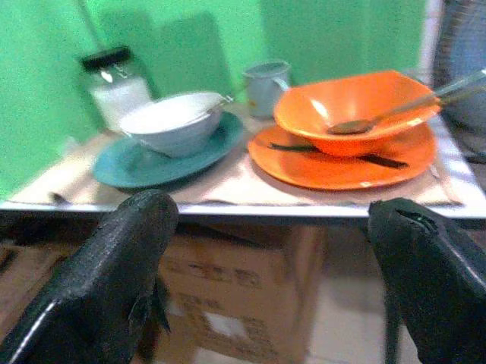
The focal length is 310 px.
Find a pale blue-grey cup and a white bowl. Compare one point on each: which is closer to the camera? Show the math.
Pale blue-grey cup: pixel (267, 79), depth ~ 47.6 cm
White bowl: pixel (181, 136), depth ~ 40.2 cm
Depths: 40.2 < 47.6
Answer: white bowl
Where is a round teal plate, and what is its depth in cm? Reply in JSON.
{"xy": [125, 164], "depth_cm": 46.7}
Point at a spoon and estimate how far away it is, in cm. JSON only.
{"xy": [357, 127], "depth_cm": 40.7}
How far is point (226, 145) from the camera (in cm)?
43.5
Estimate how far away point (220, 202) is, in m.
0.36
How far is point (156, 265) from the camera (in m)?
0.09
